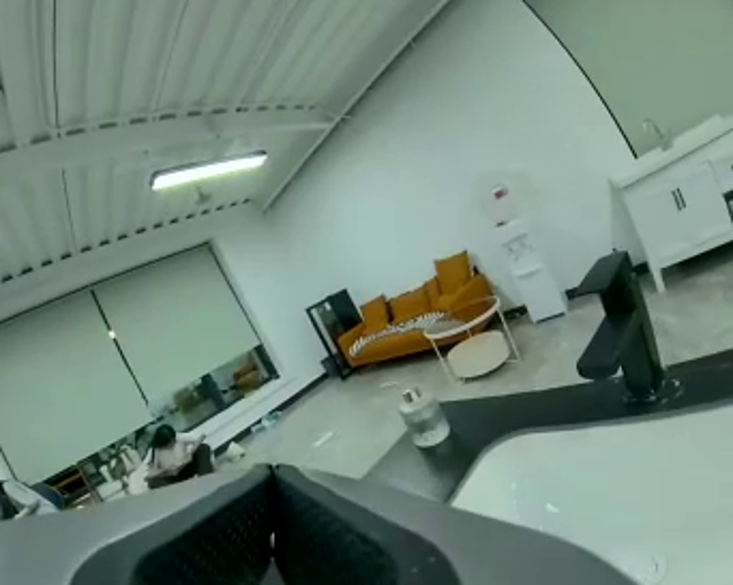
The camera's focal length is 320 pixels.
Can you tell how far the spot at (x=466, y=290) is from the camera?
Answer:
approximately 3.15 metres
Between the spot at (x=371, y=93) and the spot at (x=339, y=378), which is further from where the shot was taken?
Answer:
the spot at (x=339, y=378)
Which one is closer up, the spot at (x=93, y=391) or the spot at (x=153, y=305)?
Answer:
the spot at (x=93, y=391)
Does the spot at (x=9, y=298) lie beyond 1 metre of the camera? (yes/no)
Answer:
yes
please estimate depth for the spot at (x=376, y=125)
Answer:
approximately 3.48 metres
